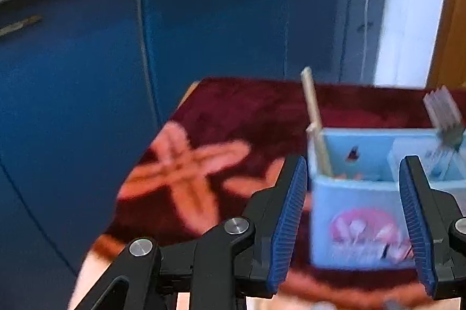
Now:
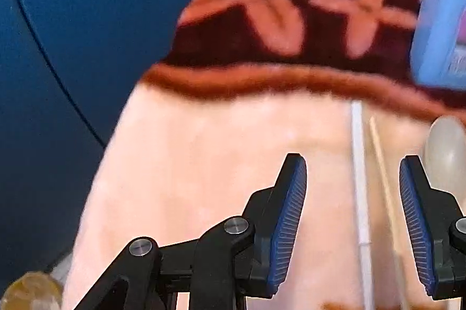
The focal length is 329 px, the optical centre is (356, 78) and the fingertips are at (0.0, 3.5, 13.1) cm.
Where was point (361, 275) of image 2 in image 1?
out of view
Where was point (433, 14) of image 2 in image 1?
[312, 218]
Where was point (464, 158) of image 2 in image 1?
out of view
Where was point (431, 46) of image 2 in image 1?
[316, 240]
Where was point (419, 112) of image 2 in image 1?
[304, 294]
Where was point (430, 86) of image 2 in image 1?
[321, 267]
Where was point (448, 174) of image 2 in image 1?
out of view
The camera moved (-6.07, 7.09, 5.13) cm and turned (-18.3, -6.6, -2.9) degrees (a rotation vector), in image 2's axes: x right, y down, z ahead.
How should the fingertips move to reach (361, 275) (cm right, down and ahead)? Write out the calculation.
Match in image 1: out of view, so can't triangulate
Estimated depth ≈ 14.0 cm
Right of the camera ≈ 0.2 cm
Down from the camera ≈ 9.7 cm
From the fingertips = (right, down, depth) - fingertips = (0.2, 9.7, 14.0) - (0.0, 3.5, 13.1) = (0.2, 6.2, 0.9) cm
Is that point where the fingertips would close? no
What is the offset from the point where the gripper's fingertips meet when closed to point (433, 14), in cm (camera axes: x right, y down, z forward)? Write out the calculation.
Match in image 1: (312, 218)
Lens distortion: too large to triangulate
Estimated depth ≈ 21.3 cm
Right of the camera ≈ 5.2 cm
Down from the camera ≈ -4.3 cm
From the fingertips = (right, down, depth) - fingertips = (5.2, -4.3, 21.3) - (0.0, 3.5, 13.1) = (5.2, -7.8, 8.2) cm
Is that point where the fingertips would close? no
